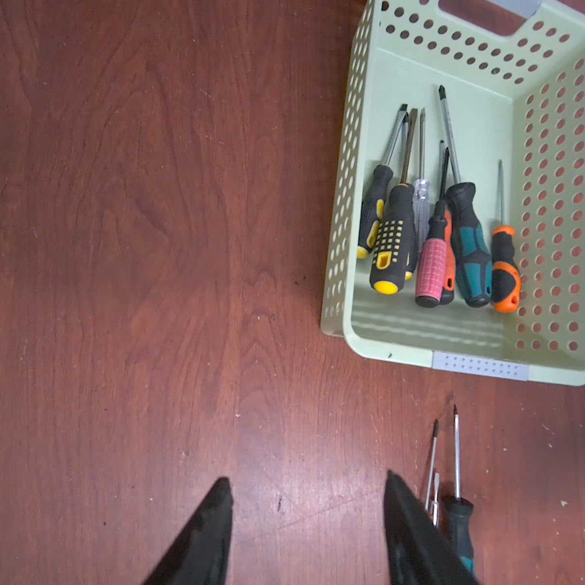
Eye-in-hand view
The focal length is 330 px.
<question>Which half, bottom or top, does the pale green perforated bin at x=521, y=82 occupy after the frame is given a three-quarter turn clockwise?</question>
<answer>Top.</answer>
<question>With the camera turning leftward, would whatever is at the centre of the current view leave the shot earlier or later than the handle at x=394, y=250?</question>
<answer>Later.</answer>
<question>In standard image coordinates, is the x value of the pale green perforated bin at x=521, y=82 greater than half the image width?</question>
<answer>Yes.</answer>
